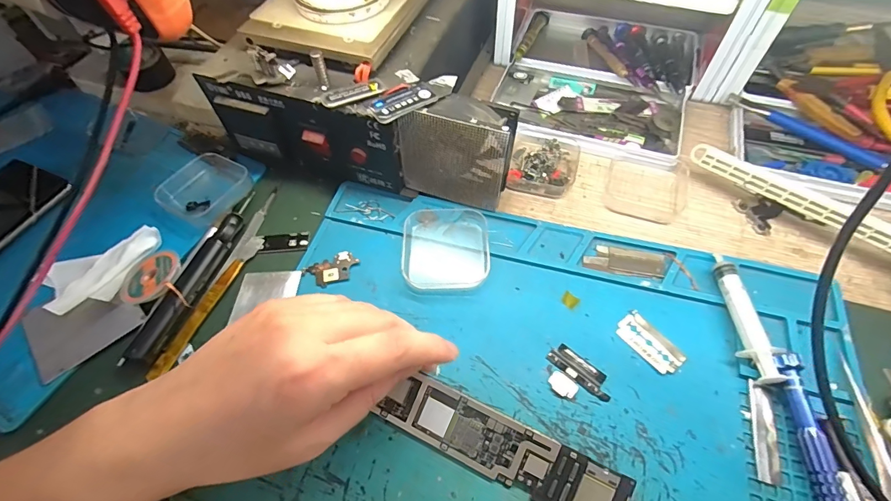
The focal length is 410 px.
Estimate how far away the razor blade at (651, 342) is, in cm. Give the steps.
Endpoints: (621, 319), (677, 370)
Physical size ≈ 5.0 cm
Apparent size = sqrt((677 - 621)^2 + (370 - 319)^2) = 76 px
Depth = focal length * physical size / apparent size = 410 * 5.0 / 76 = 27.0 cm
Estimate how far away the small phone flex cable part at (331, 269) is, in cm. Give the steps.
Endpoints: (315, 280), (359, 259)
Physical size ≈ 3.6 cm
Apparent size = sqrt((359 - 315)^2 + (280 - 259)^2) = 49 px
Depth = focal length * physical size / apparent size = 410 * 3.6 / 49 = 30.1 cm
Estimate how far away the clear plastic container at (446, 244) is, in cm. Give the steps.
Endpoints: (401, 249), (489, 249)
Physical size ≈ 6.6 cm
Apparent size = 489 - 401 = 88 px
Depth = focal length * physical size / apparent size = 410 * 6.6 / 88 = 30.8 cm
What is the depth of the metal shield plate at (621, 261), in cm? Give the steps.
Endpoints: (583, 256), (668, 267)
Physical size ≈ 6.3 cm
Apparent size = sqrt((668 - 583)^2 + (267 - 256)^2) = 86 px
Depth = focal length * physical size / apparent size = 410 * 6.3 / 86 = 30.0 cm
